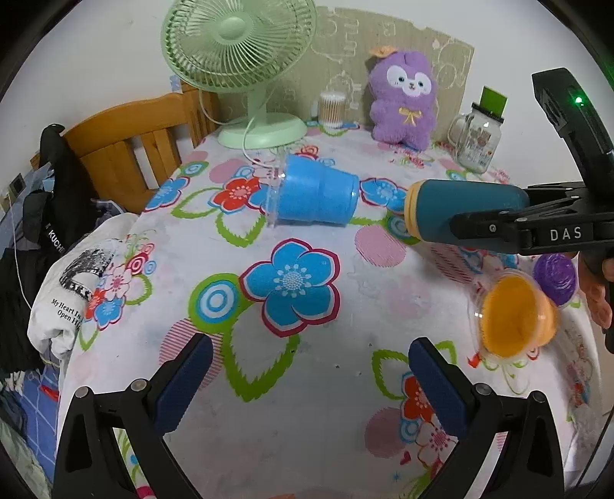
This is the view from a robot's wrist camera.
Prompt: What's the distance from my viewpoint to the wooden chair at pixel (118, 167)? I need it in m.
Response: Around 0.50 metres.

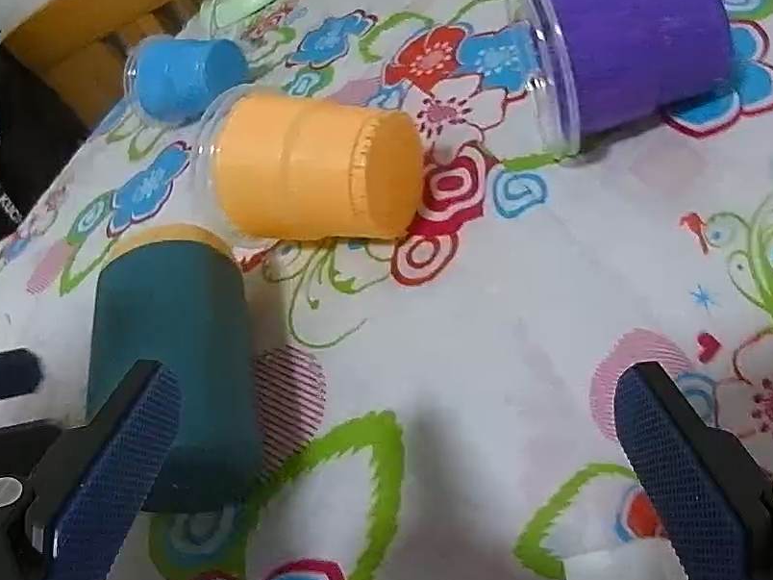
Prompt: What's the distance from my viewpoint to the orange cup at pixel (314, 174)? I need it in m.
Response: Around 0.22 metres.

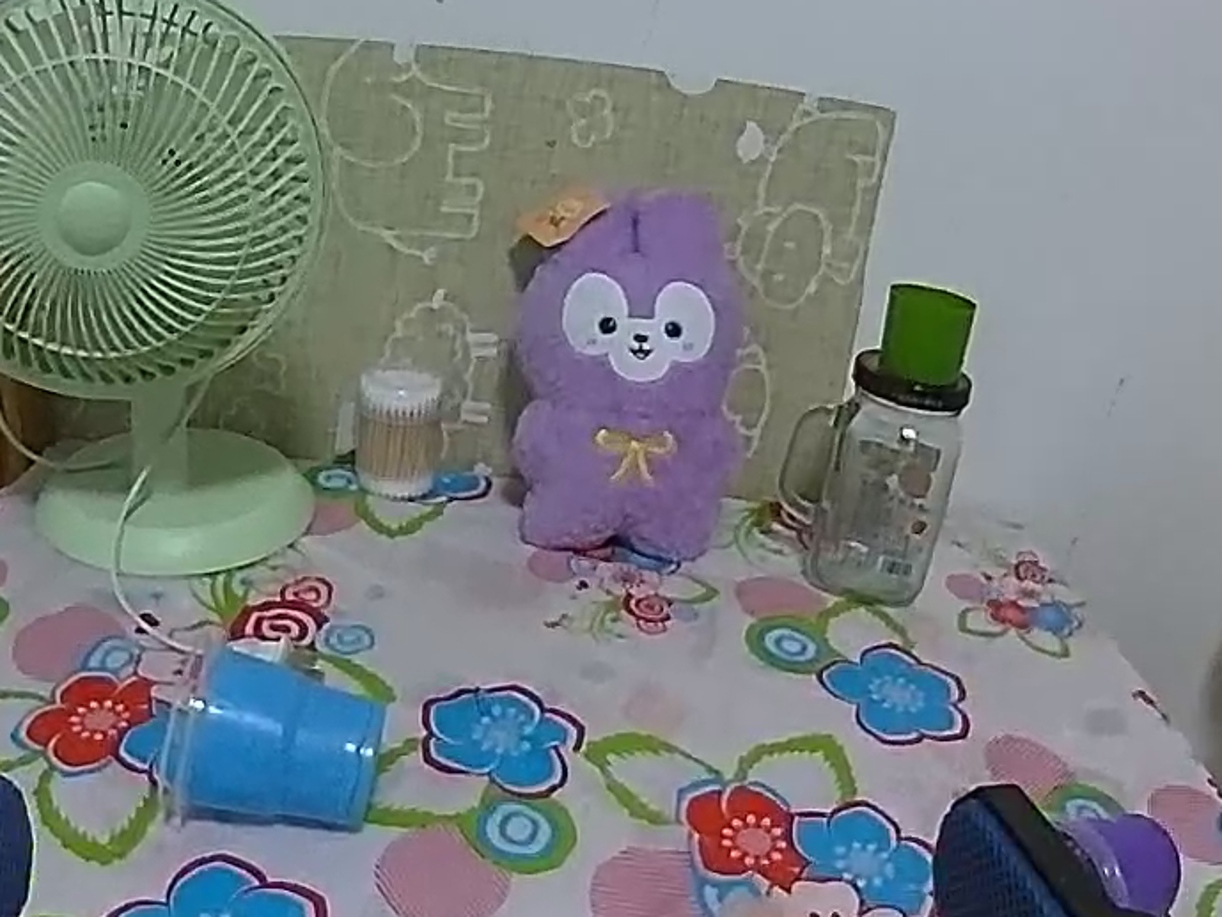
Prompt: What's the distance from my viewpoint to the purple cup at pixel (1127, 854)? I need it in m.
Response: Around 0.34 metres.

